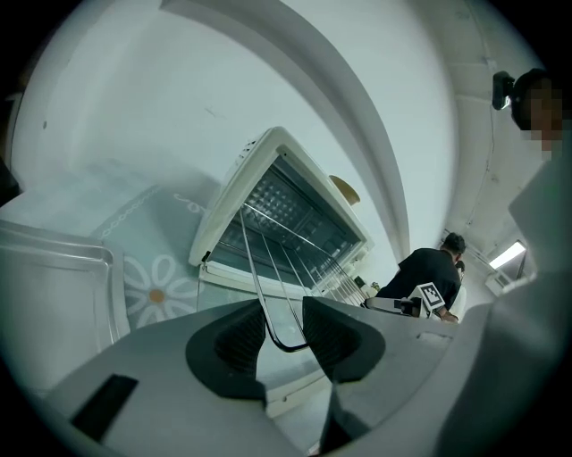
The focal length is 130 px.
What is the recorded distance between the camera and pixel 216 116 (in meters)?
0.364

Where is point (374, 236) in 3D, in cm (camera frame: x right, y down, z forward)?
(80.6, 7.6, 109.0)

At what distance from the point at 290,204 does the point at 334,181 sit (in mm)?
191

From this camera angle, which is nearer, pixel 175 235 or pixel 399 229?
pixel 175 235

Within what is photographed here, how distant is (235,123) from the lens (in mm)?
400

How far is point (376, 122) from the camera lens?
433 mm

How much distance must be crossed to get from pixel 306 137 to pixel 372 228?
89.8 cm

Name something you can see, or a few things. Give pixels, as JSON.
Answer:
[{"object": "wire rack", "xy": [267, 260]}]

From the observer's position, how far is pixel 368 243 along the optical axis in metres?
0.353

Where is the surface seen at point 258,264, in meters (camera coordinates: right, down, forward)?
(-0.070, 0.095, 0.345)

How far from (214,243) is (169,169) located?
1.467 feet

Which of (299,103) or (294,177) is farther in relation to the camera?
(299,103)

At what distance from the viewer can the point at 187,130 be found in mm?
351

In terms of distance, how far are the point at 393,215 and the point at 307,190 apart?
1242 mm

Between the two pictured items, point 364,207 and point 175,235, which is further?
point 364,207

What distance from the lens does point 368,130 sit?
51.0cm

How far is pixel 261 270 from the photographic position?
33.0 centimetres

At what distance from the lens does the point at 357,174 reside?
690 millimetres
